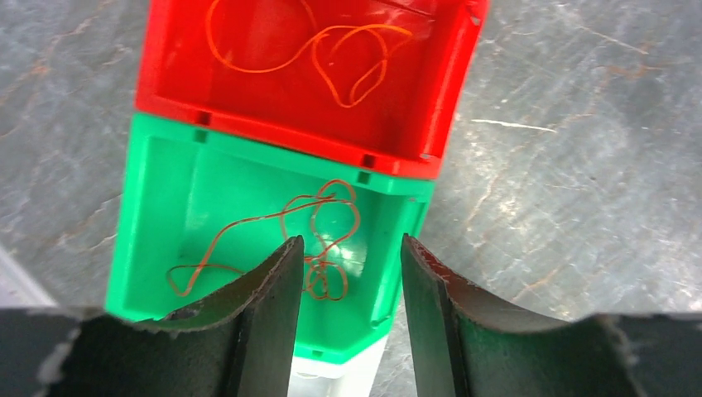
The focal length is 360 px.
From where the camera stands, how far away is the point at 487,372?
2.14 inches

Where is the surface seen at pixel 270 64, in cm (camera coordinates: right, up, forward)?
(-6.1, 9.6, 25.2)

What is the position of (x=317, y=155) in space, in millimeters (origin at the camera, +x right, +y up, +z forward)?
(-21, 24, 196)

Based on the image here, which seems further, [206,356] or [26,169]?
[26,169]

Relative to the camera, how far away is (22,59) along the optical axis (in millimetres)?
242

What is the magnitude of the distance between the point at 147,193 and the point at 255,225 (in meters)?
0.091

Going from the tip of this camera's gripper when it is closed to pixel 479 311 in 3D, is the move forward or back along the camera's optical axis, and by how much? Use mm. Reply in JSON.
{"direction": "back", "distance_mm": 75}

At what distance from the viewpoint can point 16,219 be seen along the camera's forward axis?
26.3cm

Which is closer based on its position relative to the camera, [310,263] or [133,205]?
[133,205]

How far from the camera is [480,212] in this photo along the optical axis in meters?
0.290

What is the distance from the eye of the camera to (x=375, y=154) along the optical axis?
0.196 m

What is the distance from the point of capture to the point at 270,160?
0.631 ft

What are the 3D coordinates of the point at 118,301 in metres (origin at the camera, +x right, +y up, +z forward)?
(-0.134, -0.058, 0.199)

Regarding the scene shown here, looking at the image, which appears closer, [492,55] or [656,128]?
[492,55]

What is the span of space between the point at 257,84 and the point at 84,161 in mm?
139

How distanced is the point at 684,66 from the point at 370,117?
0.825 ft

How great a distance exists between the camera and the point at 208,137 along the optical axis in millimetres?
187

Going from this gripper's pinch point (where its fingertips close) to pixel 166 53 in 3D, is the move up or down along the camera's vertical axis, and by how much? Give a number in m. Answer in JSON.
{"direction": "up", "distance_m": 0.093}

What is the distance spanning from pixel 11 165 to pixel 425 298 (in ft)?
1.038

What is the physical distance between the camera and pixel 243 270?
0.283 metres

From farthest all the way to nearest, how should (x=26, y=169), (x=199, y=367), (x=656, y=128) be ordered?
1. (x=656, y=128)
2. (x=26, y=169)
3. (x=199, y=367)

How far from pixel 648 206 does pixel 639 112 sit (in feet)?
0.265

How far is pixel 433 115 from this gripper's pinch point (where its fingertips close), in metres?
0.118

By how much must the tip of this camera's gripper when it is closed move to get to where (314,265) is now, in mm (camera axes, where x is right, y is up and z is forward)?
(-32, -34, 136)

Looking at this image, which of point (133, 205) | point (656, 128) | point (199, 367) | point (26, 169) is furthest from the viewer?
point (656, 128)

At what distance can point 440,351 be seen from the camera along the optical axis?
79mm

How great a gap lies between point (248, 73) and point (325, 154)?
0.348 feet
